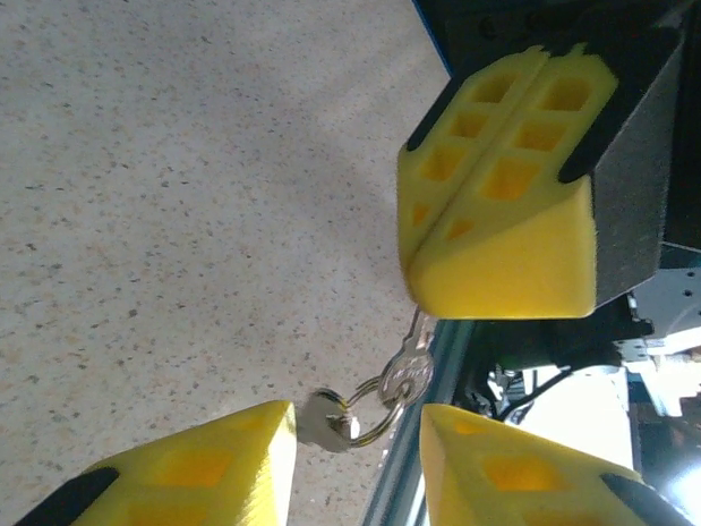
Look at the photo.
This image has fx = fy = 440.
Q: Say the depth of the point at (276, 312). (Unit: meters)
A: 0.268 m
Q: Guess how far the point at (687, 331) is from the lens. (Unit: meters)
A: 0.339 m
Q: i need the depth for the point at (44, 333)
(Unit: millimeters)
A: 174 mm
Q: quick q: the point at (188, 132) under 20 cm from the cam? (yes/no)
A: no
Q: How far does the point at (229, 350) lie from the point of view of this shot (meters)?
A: 0.236 m
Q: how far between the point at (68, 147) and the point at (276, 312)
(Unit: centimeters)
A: 13.6 cm
